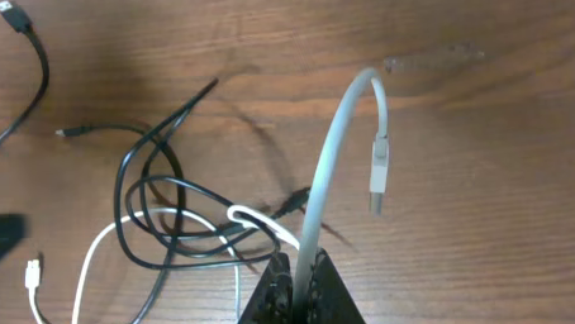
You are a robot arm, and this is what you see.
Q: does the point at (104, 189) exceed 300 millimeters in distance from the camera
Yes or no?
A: yes
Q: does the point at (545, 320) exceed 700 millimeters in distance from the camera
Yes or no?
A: no
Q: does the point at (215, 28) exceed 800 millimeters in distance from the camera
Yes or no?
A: no
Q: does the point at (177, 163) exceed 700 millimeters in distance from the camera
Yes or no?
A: no
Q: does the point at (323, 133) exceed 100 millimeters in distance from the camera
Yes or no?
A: yes
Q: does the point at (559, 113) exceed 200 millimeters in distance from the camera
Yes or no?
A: yes
